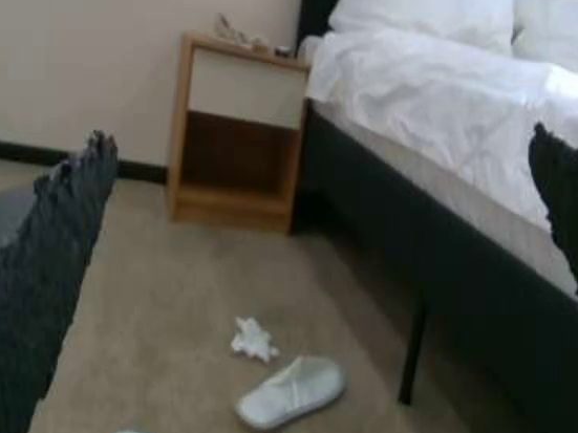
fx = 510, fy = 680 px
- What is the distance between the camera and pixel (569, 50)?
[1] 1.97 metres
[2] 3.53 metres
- [1]
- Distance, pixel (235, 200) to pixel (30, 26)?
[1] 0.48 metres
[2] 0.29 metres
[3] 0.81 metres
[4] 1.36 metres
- [3]
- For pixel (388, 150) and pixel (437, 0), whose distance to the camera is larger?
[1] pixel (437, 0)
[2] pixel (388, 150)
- [1]
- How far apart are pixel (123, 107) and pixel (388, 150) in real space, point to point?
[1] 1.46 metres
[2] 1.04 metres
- [2]
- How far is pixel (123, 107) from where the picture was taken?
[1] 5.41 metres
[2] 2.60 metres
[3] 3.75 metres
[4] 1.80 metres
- [4]
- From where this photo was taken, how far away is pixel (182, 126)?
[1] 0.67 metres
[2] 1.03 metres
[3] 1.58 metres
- [3]
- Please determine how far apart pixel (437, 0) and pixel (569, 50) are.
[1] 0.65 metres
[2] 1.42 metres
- [1]
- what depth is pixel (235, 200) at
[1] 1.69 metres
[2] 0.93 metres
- [1]
